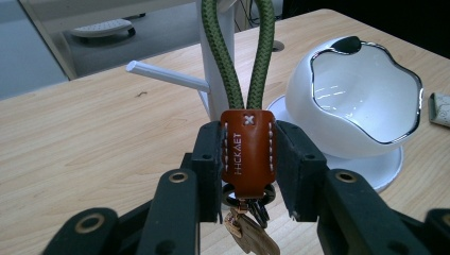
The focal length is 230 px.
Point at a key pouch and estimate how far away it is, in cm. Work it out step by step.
Pixel: (248, 160)
Edges: (248, 109), (248, 198)
Size in the image = 198 - 109 = 89 px
Real size ≈ 3.6 cm
Depth = focal length · real size / size in the image = 230 · 3.6 / 89 = 9.3 cm
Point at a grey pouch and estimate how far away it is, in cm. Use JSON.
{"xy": [436, 108], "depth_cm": 31.0}
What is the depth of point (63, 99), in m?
0.36
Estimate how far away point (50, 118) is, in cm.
33.0
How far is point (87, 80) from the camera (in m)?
0.39
